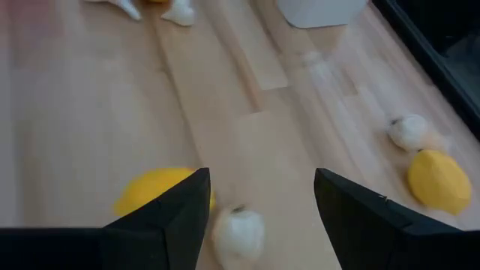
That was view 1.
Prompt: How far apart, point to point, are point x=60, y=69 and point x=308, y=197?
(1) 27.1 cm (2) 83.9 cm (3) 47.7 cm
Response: 1

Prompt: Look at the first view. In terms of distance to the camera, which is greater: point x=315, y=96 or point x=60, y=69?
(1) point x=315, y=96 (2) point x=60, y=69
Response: 1

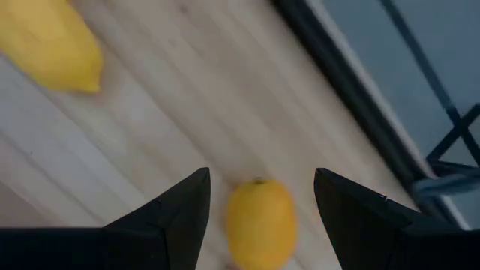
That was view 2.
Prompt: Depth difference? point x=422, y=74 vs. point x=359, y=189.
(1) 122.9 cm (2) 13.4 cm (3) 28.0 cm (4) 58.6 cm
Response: 1

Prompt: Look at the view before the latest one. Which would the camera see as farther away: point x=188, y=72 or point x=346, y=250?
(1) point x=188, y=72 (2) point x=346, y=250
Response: 1

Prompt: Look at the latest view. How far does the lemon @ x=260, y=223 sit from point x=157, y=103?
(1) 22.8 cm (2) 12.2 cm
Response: 2

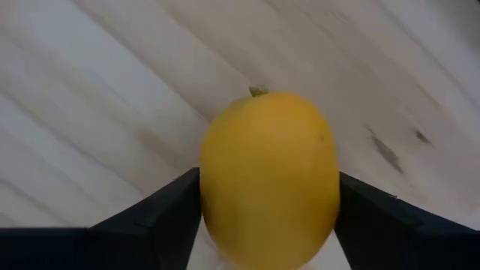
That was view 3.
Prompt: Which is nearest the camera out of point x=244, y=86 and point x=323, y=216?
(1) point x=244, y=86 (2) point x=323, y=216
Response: 2

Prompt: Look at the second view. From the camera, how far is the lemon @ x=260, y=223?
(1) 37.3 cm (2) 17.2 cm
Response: 2

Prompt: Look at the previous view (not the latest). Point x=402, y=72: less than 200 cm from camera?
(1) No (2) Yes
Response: 2

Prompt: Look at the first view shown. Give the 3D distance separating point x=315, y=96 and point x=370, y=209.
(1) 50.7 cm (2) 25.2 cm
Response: 2

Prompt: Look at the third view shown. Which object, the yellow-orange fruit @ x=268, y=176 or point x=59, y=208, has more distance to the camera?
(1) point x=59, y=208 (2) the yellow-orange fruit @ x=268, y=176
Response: 1

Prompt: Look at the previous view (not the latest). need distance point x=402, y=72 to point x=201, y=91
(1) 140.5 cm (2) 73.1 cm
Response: 1

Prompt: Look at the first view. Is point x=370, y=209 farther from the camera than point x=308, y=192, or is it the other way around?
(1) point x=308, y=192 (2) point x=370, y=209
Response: 1

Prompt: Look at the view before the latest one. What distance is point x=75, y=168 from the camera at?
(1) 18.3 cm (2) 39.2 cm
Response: 1

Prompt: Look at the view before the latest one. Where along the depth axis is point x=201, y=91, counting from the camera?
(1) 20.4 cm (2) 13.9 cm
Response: 1

